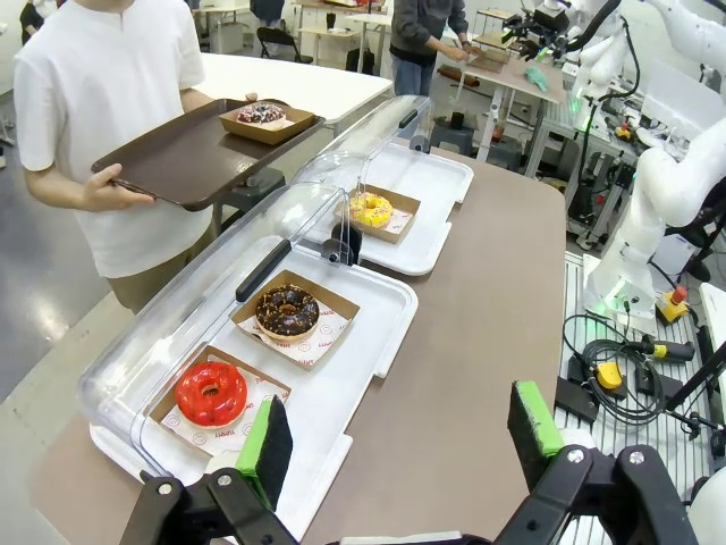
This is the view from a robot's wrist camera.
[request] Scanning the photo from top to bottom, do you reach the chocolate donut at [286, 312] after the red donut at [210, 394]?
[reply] No
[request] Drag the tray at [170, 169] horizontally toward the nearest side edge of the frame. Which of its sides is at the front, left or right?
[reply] Left
